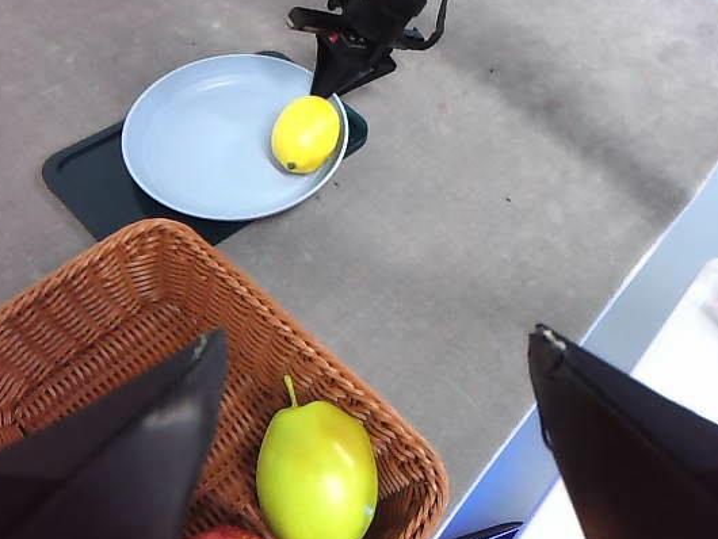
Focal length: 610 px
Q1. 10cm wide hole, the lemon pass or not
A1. Yep.

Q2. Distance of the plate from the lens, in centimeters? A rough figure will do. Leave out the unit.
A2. 59

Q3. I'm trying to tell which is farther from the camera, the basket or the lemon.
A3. lemon

